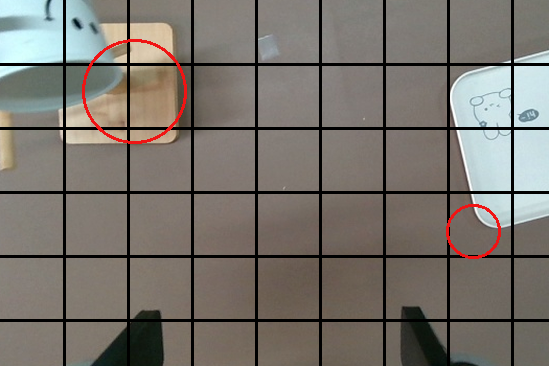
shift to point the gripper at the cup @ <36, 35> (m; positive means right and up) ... [-0.175, 0.140]
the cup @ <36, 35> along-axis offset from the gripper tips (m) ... 0.119
